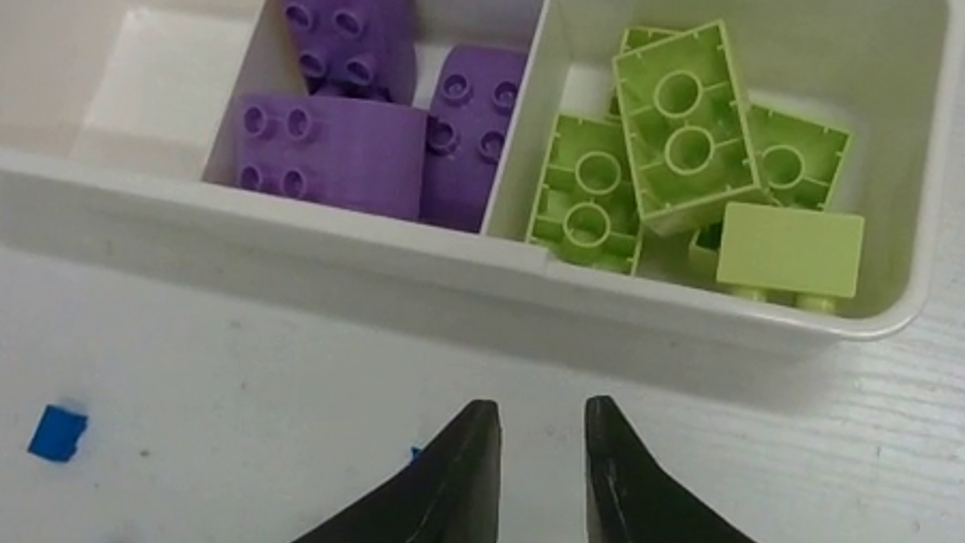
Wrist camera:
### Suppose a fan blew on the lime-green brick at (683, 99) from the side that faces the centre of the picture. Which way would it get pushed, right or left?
right

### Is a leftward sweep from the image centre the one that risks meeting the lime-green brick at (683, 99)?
no

